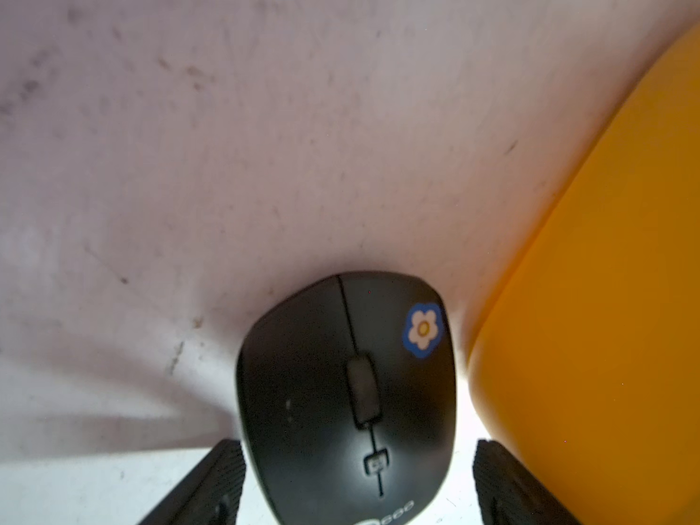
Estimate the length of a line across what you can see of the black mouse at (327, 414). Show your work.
Actual size: about 5.6 cm
Endpoints: (241, 426), (455, 398)
Size in the image = sqrt((455 - 241)^2 + (426 - 398)^2) = 216 px
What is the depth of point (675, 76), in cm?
7.0
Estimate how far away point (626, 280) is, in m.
0.069
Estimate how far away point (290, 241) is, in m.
0.075
